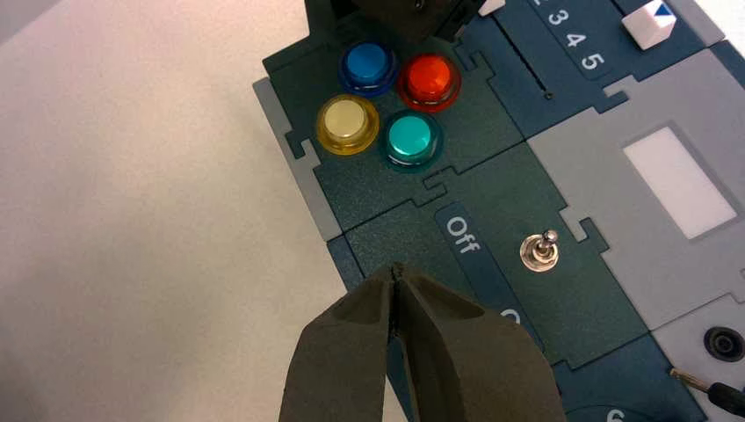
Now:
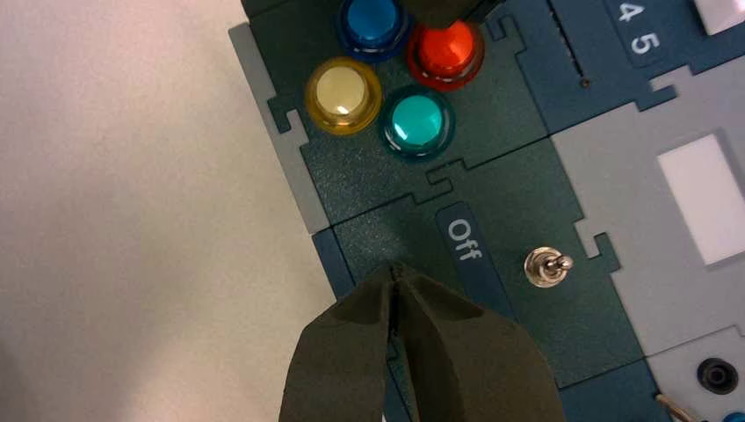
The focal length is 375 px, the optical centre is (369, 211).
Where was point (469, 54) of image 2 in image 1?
[448, 82]
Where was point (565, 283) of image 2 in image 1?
[559, 266]
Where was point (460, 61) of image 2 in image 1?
[441, 87]
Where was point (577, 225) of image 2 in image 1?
[562, 213]
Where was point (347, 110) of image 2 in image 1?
[351, 133]
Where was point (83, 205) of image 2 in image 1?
[121, 255]
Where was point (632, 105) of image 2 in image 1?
[592, 109]
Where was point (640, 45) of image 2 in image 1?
[589, 63]
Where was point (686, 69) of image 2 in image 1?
[631, 77]
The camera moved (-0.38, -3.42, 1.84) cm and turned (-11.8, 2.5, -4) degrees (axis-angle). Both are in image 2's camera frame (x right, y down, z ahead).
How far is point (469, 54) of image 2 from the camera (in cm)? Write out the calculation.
Same point in image 1: (448, 82)
Lens distortion: small
Corrected for the turn = (448, 82) rotated by (11.8, -2.5, 4) degrees = (450, -5)
Parallax in y = -5 − 54 = -59 px
Pixels from centre = -5 − 211 = -216 px
Depth = (focal length × move down − pixels from centre × move ahead) ÷ parallax = (375 × (-3.42) − (-216) × 1.84) ÷ (-59) = (-1282.5 − (-397.44)) ÷ (-59) = -885.06 ÷ (-59) = 15.0 cm
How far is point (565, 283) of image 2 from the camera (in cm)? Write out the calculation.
Same point in image 1: (559, 266)
Lens distortion: small
Corrected for the turn = (559, 266) rotated by (11.8, -2.5, 4) degrees = (535, 200)
Parallax in y = 200 − 283 = -83 px
Pixels from centre = 200 − 211 = -11 px
Depth = (focal length × move down − pixels from centre × move ahead) ÷ parallax = (375 × (-3.42) − (-11) × 1.84) ÷ (-83) = (-1282.5 − (-20.24)) ÷ (-83) = -1262.26 ÷ (-83) = 15.2 cm
